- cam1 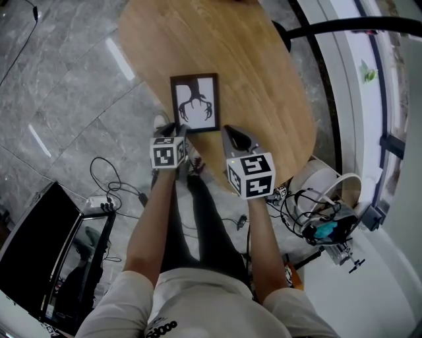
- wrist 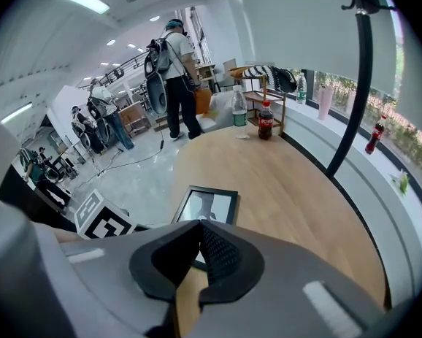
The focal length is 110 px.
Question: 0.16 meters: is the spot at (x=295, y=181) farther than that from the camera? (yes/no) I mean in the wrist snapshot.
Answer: yes

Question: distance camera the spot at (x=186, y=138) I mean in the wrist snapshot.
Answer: About 1.636 meters.

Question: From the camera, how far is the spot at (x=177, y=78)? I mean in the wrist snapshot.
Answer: Depth: 0.990 meters.

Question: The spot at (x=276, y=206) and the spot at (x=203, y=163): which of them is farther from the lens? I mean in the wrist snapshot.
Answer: Probably the spot at (x=203, y=163).

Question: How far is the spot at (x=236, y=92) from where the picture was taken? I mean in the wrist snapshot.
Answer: It's roughly 0.383 meters from the lens.

